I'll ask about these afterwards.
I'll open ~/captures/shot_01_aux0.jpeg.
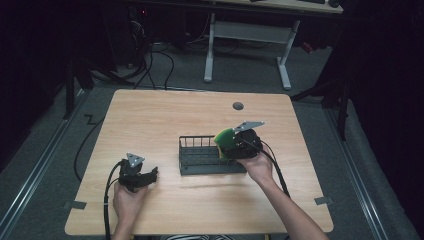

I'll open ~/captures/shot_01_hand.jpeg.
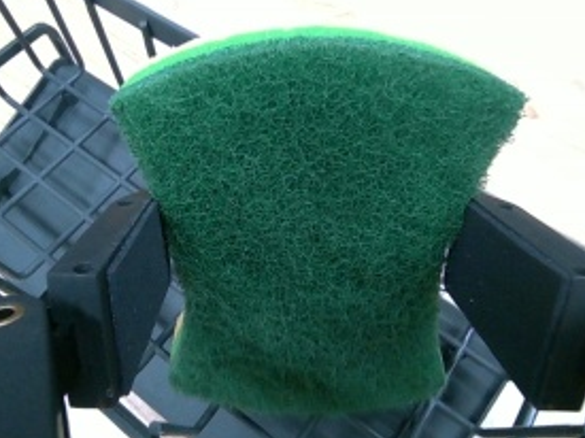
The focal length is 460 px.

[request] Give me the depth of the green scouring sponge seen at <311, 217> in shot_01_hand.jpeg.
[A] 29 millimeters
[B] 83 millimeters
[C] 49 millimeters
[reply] B
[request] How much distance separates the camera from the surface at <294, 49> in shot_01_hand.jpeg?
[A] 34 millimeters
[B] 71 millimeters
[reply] B
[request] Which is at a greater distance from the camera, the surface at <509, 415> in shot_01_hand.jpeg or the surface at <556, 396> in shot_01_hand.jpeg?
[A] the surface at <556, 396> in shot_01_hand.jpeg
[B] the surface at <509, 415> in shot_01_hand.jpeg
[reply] B
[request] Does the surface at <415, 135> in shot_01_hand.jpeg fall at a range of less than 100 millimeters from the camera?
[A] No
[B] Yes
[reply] B
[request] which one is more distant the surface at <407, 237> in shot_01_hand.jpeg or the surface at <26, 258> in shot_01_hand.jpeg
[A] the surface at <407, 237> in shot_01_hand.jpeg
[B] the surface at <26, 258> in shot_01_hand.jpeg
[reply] B
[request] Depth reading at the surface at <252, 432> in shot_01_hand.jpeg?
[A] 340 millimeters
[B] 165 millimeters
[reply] B
